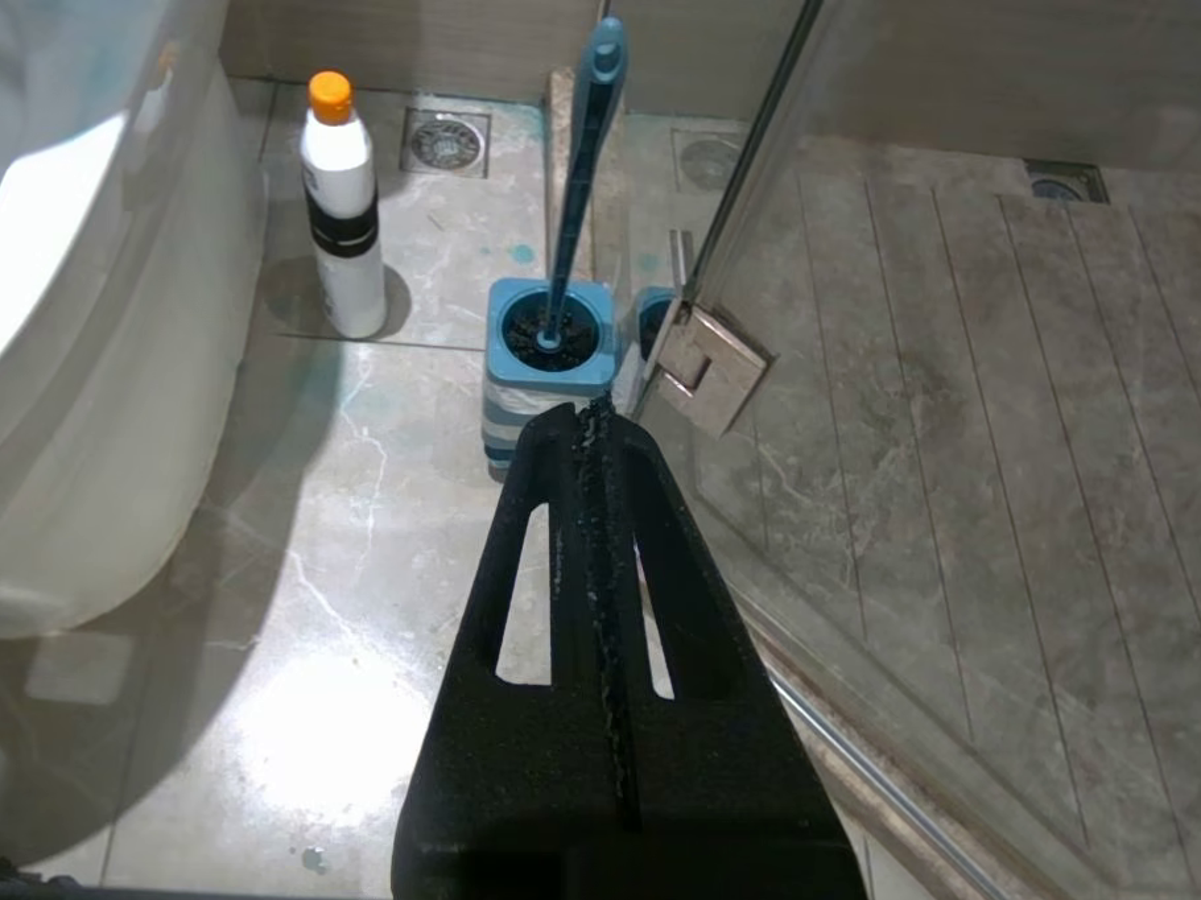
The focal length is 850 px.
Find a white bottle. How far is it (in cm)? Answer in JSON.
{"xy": [343, 219], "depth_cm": 65.1}
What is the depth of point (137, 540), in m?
0.623
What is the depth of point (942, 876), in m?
0.550
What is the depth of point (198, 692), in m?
0.642
